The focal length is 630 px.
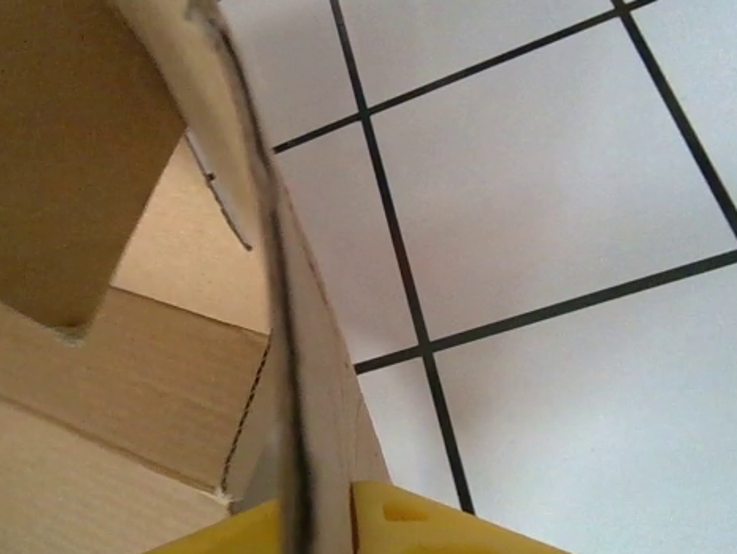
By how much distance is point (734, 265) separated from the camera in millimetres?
187

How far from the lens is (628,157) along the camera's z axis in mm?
209

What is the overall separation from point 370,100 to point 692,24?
0.378 feet

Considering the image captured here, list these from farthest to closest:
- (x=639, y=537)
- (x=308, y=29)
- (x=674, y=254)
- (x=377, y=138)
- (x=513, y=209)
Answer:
(x=308, y=29) → (x=377, y=138) → (x=513, y=209) → (x=674, y=254) → (x=639, y=537)

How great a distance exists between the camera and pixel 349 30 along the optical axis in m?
0.27

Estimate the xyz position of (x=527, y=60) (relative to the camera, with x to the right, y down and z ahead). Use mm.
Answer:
(59, -80, 234)

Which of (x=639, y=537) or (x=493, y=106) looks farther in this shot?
(x=493, y=106)

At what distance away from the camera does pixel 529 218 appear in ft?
0.70

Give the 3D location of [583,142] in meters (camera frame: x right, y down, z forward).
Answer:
(0.072, -0.045, 0.216)

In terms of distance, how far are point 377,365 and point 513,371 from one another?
0.145 ft

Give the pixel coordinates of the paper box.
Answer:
(16,139)

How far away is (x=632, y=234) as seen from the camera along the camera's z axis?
0.20m

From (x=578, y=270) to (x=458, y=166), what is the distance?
0.188ft

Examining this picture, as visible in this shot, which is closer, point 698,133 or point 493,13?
point 698,133

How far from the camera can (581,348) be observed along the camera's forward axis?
192 mm

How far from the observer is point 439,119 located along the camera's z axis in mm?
237

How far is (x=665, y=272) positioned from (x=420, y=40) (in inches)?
5.16

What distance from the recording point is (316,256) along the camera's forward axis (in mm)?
233
